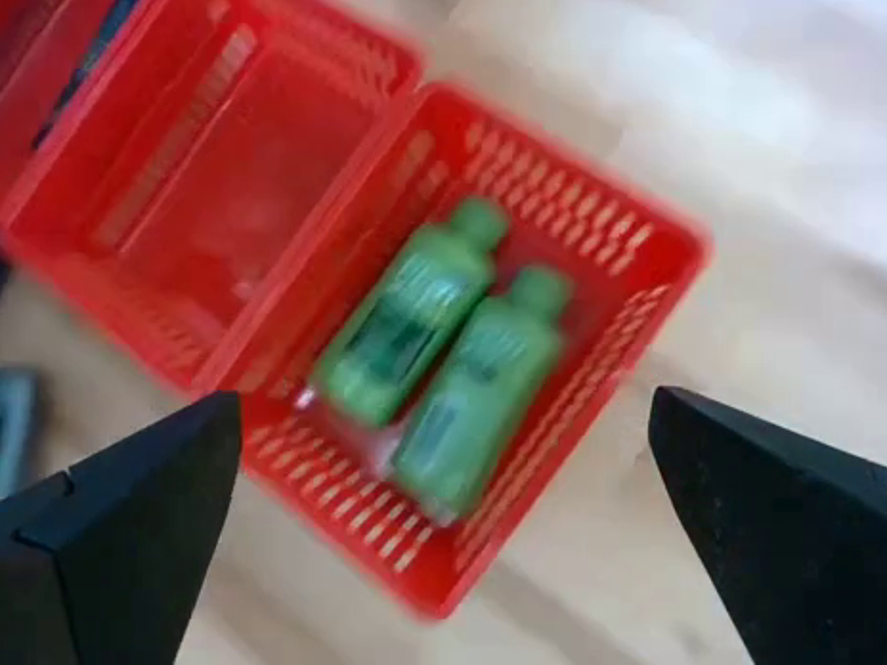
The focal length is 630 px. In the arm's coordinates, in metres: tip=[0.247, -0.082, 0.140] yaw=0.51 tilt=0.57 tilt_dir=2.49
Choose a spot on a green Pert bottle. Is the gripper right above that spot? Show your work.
Green Pert bottle: at (467, 417)
Going straight down, the gripper lands at: (515, 422)
Error right in the image ≈ -0.017 m
Error up in the image ≈ 0.002 m
Image right, in the arm's axes = (cos(yaw), sin(yaw)) = (cos(0.51), sin(0.51)) = (0.873, 0.488)
Image up, in the arm's axes = (-sin(yaw), cos(yaw)) = (-0.488, 0.873)
Move = error right · image right + error up · image up = -0.017 · (0.873, 0.488) + 0.002 · (-0.488, 0.873) = (-0.016, -0.007) m
Target = tip + move = (0.247, -0.082) + (-0.016, -0.007) = (0.231, -0.089) m
Distance to move = √((-0.016)² + (-0.007)²) = 0.017 m
Lined up (within 0.02 m)? 0.017 < 0.02, so yes
